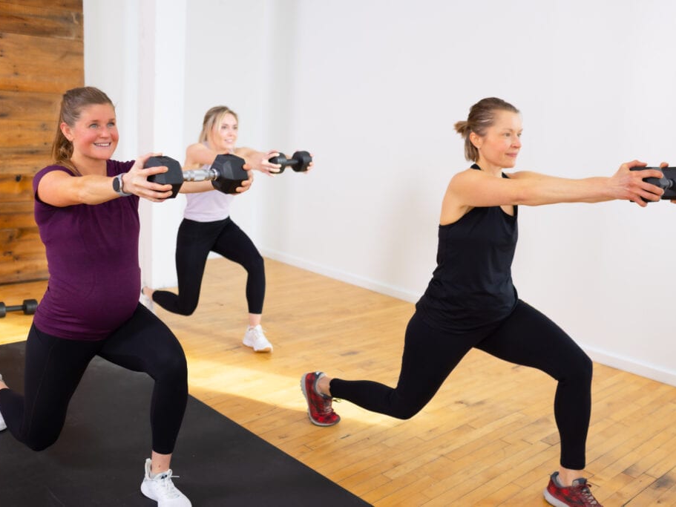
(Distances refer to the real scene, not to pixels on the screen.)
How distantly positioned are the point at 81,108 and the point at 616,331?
2.75m

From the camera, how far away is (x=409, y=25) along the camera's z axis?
4441 mm

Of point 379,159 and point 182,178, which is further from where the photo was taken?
point 379,159

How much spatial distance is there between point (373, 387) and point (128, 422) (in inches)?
36.4

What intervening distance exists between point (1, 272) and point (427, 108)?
2800 millimetres

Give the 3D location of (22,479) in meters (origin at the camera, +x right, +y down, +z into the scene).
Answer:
(-0.96, 0.69, 2.20)

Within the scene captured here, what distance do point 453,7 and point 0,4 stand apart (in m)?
2.59

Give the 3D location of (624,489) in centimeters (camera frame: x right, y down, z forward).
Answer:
(94, 78, 239)

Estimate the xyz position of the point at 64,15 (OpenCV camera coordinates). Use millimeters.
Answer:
(-1640, -1422, 4321)

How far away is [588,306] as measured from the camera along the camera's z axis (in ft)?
12.1

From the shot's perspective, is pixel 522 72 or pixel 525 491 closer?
pixel 525 491

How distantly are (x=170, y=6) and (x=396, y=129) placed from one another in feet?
5.06

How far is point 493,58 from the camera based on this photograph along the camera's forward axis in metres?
4.01

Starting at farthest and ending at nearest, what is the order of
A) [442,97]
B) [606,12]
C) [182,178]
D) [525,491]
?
[442,97] > [606,12] > [525,491] > [182,178]

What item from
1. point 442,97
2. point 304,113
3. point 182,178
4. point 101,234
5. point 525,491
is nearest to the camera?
point 182,178

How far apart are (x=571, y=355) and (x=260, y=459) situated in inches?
41.8

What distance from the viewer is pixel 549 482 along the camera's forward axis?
2.30m

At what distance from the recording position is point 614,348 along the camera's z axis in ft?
11.8

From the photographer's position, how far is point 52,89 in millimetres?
4364

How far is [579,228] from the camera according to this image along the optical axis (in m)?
3.67

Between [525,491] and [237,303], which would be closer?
[525,491]

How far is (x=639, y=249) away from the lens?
3.46 meters

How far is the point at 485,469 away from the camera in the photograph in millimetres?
2464
